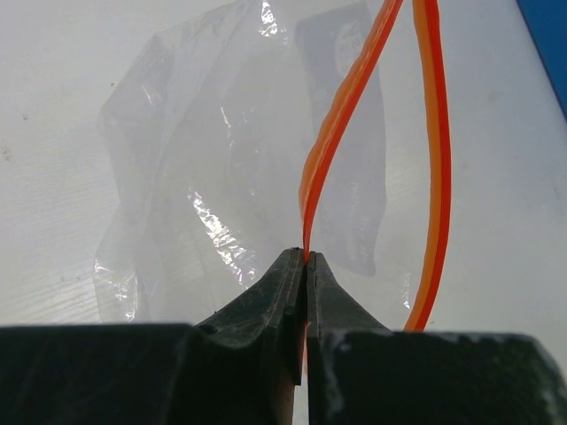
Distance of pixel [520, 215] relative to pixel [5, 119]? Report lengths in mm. 524 millimetres
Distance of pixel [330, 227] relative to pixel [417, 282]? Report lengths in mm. 107 millimetres
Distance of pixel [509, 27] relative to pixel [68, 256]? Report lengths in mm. 571 millimetres
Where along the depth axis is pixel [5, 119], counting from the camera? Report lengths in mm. 347 millimetres
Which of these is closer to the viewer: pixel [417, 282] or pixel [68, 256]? pixel [68, 256]
